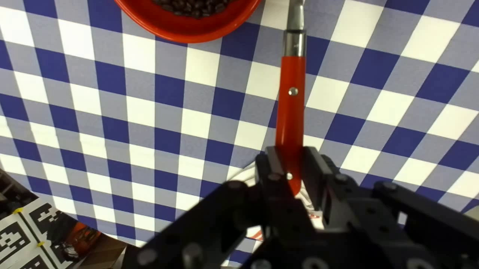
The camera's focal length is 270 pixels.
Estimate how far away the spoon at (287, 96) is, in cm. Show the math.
Physical size ≈ 1.5 cm
Opposite edges: (278, 96), (304, 97)
Size in the image = √((304 - 278)² + (97 - 96)²) = 26 px
Distance from the camera = focal length × physical size / size in the image = 270 × 1.5 / 26 = 15.6 cm
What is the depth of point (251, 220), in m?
0.121
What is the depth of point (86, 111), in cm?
41.1
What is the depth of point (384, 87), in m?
0.334
